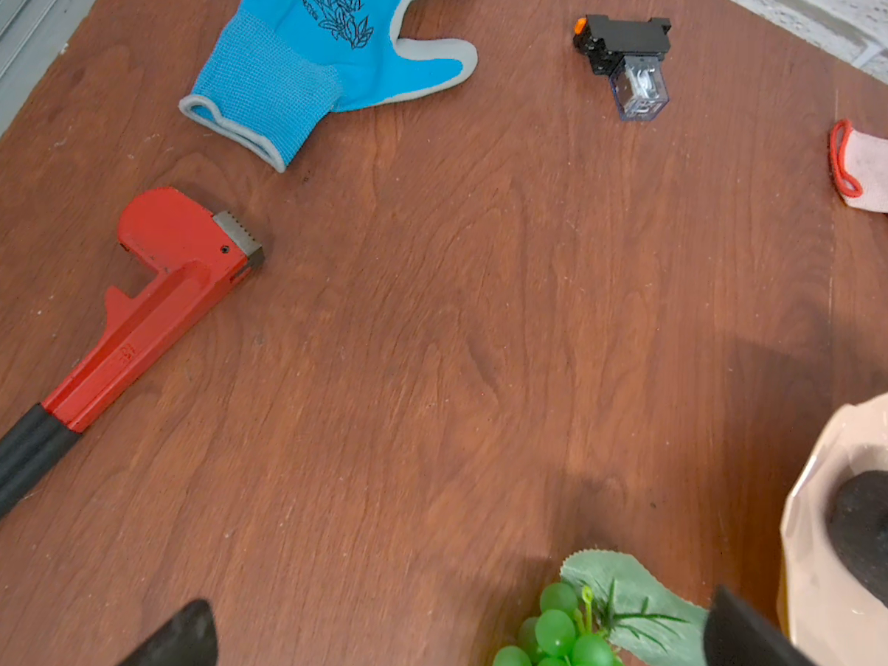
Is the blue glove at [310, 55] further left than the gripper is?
yes

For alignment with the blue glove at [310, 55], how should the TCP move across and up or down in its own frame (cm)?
Move the gripper 9.4 cm to the left and 9.1 cm up.

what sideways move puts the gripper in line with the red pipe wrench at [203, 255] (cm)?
My estimate is 13.1 cm to the left.

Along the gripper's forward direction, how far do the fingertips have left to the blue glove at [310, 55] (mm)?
Roughly 276 mm ahead of the tips.

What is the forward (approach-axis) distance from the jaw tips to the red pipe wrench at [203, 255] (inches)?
Around 6.9 in forward.

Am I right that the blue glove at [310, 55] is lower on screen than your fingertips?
No.

